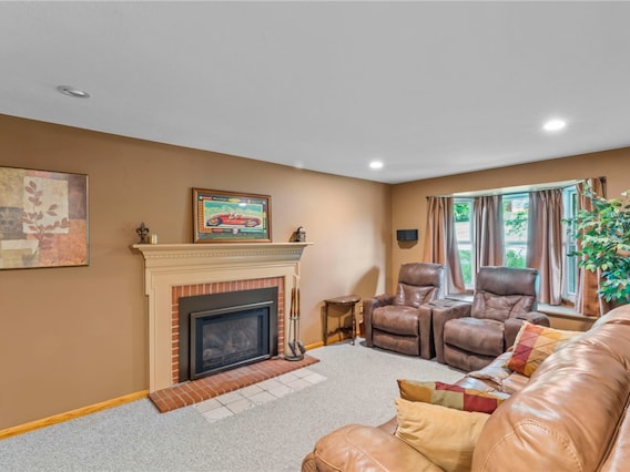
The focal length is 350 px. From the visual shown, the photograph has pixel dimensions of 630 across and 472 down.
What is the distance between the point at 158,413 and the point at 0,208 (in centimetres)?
195

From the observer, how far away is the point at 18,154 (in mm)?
2668

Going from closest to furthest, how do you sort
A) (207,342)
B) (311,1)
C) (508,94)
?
1. (311,1)
2. (508,94)
3. (207,342)

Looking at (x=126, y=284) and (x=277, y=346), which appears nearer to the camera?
(x=126, y=284)

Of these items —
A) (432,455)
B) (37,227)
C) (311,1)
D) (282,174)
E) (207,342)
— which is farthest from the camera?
(282,174)

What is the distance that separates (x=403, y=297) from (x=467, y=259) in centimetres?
130

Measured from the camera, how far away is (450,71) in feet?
6.26

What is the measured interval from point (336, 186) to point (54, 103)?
10.8 ft

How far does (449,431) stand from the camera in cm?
116

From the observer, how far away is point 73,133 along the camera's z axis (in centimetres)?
290

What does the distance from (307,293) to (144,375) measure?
2.05 m

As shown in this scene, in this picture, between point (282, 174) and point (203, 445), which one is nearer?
point (203, 445)

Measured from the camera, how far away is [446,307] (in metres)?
4.12

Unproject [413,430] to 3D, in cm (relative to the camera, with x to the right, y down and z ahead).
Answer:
(35, 69, 121)

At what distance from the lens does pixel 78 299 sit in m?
2.93

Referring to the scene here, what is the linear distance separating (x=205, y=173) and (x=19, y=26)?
2.16 metres

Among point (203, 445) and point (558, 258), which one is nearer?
point (203, 445)

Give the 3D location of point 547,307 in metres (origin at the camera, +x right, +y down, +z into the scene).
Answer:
(2.88, 0.89, 4.20)

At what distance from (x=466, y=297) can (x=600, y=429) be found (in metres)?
4.69

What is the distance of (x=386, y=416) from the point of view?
2811 millimetres

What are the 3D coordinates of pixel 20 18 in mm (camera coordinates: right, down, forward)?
(-1229, -912, 1498)

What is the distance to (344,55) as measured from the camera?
1.76 m

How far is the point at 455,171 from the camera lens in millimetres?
4721
